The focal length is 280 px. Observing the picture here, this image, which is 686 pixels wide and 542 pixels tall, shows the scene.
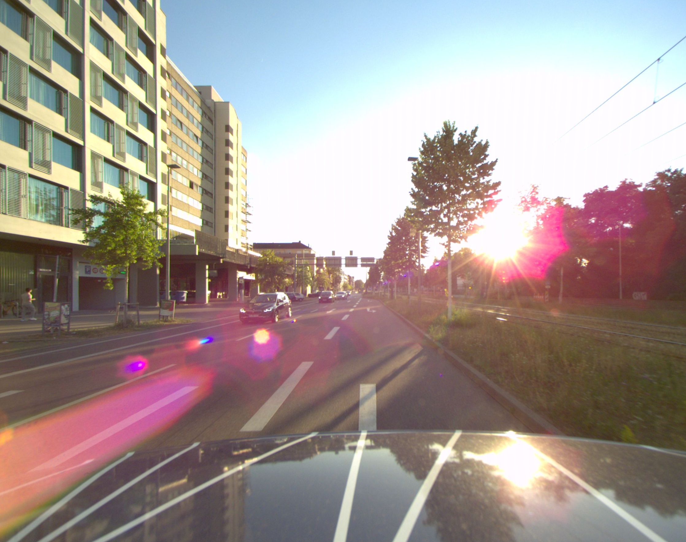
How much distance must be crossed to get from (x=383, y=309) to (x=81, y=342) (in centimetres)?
1784

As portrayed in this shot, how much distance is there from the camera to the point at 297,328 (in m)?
12.9

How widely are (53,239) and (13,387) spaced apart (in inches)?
599

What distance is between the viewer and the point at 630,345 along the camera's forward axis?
654 centimetres

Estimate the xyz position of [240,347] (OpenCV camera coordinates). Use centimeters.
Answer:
(-321, 243, 899)

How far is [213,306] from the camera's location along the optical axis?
90.8 ft

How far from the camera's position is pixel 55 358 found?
8.49m

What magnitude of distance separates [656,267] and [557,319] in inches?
769

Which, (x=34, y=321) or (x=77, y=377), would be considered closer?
(x=77, y=377)

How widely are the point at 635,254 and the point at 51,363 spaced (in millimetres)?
41203

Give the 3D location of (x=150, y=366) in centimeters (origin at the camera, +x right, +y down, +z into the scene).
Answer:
(-460, 233, 698)

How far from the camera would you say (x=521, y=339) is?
6137mm

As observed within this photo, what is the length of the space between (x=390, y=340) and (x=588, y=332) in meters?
6.66

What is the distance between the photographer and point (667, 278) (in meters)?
21.3

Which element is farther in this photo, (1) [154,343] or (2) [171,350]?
(1) [154,343]

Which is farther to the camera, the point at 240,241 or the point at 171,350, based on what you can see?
the point at 240,241

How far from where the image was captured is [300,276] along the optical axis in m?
50.2

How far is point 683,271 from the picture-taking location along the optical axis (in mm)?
20459

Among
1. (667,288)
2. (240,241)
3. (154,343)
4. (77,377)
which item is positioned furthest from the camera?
(240,241)

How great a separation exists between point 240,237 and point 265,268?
30.5 meters

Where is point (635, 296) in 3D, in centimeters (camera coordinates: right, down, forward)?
(2830, 238, 2463)

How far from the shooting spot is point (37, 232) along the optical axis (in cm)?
1622

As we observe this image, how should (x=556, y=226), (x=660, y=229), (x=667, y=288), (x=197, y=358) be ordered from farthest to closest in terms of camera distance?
(x=667, y=288) → (x=660, y=229) → (x=556, y=226) → (x=197, y=358)
